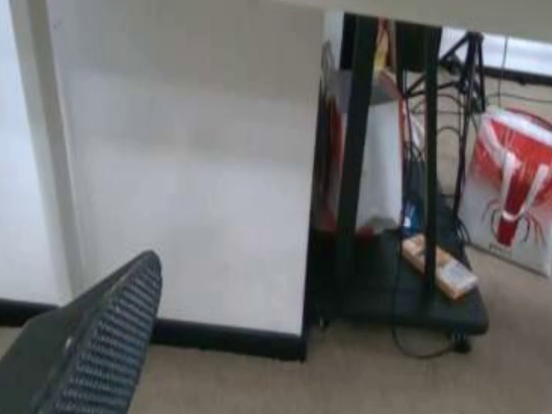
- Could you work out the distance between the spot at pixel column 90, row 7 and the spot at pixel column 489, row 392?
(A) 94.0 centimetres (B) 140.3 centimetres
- A
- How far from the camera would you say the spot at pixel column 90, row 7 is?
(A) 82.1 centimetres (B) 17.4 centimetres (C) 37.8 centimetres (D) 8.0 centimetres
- A
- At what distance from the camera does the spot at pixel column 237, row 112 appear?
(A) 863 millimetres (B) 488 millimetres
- A
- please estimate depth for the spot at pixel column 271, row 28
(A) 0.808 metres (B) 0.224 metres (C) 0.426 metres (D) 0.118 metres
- A
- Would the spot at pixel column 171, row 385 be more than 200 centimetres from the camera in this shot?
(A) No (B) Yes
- A
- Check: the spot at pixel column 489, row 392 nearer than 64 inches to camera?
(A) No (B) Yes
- B
